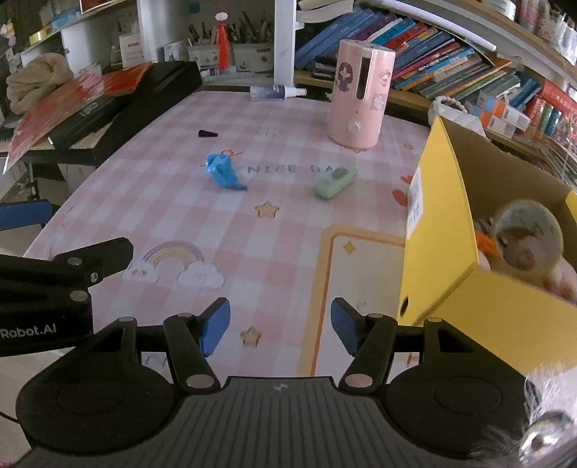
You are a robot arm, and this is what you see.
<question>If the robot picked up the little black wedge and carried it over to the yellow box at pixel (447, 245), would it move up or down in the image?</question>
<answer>Down</answer>
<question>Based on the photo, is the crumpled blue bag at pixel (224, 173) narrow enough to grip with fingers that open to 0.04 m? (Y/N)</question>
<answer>Y</answer>
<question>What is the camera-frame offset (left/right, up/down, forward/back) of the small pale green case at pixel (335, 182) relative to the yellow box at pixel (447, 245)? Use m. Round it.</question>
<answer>Left 0.04 m / up 0.07 m / forward 0.15 m</answer>
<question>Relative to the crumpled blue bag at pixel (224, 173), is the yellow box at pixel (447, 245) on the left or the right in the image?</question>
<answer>Right</answer>
